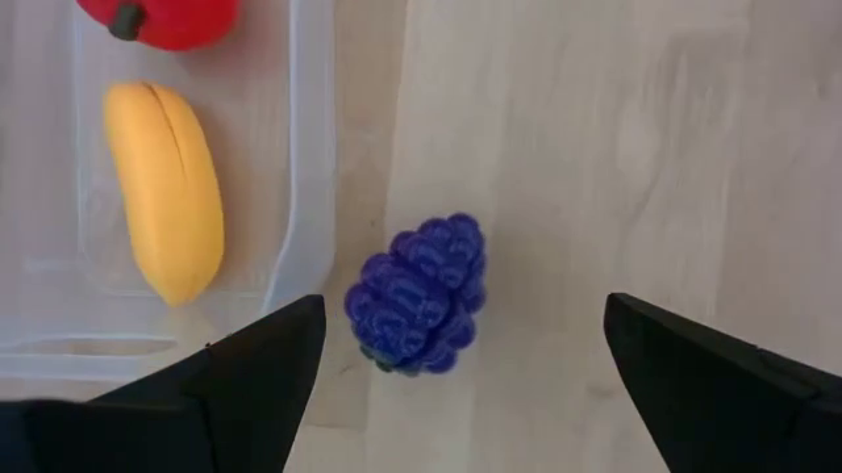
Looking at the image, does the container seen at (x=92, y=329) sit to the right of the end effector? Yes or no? No.
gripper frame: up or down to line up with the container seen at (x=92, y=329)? Down.
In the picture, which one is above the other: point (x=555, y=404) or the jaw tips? The jaw tips.
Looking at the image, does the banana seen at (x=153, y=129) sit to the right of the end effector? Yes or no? No.
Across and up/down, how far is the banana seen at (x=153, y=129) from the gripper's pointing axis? Left 11.5 cm / up 3.8 cm.
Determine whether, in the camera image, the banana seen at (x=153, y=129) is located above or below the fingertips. Above.
